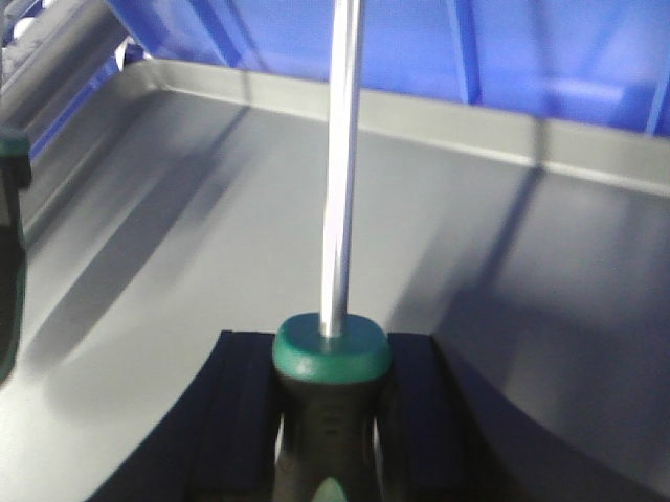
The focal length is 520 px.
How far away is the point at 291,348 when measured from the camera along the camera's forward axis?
0.103m

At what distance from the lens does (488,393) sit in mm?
90

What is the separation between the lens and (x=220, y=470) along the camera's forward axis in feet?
0.245

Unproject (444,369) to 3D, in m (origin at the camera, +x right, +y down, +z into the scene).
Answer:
(0.021, 0.026, 0.101)

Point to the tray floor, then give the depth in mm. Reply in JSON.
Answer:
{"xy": [522, 272], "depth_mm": 185}

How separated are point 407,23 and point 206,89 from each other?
0.140 m

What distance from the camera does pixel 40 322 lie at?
9.81 inches

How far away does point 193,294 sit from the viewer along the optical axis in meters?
0.227

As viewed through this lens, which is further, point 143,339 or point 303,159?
point 303,159

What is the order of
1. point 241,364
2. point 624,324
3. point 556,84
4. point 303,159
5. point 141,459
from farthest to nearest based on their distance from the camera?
point 303,159 > point 556,84 > point 624,324 > point 241,364 > point 141,459

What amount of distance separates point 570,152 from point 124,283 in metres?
0.200

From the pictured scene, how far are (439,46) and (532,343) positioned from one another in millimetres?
116

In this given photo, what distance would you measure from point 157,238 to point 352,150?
0.171 m

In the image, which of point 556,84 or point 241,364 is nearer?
point 241,364

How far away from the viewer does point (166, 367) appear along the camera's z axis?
21.4cm

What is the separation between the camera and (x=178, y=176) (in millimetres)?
267

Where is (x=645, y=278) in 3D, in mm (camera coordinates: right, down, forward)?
(102, 14, 172)

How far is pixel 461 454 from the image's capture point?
81 mm
